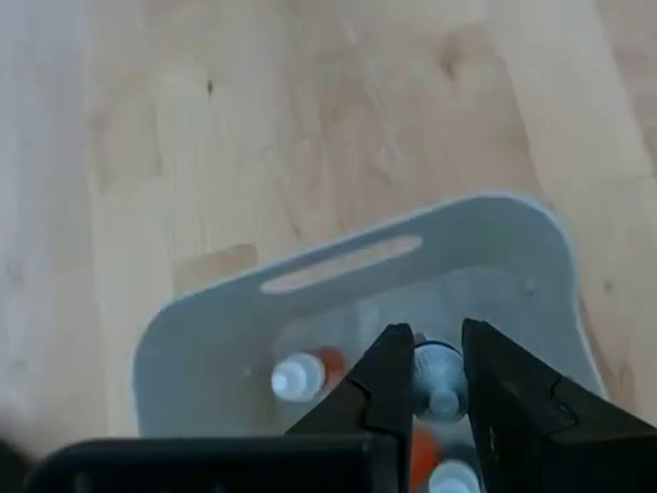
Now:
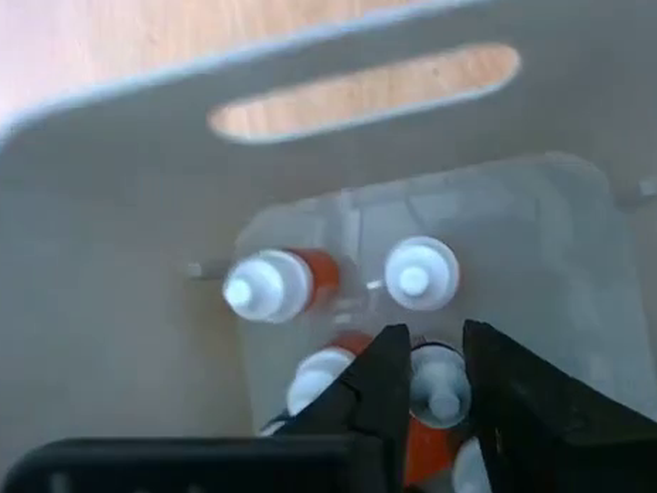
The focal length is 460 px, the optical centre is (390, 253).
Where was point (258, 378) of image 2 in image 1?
hidden
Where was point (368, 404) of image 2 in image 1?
on the gripper
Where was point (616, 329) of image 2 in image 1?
hidden
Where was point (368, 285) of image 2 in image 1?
hidden
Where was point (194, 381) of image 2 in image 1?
hidden
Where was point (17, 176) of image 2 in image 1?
[165, 345]
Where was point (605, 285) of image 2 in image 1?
hidden
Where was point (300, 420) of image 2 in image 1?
on the gripper
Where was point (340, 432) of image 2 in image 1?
on the gripper
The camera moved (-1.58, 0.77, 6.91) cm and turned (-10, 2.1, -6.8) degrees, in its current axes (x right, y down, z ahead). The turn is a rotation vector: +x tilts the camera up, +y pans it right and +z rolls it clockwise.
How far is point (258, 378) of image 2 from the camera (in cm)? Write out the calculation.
In image 1: hidden, so can't triangulate
Depth by eye ≈ 13.4 cm
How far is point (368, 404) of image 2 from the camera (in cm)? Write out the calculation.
In image 1: it moves with the camera, so can't triangulate
Depth by eye ≈ 6.7 cm
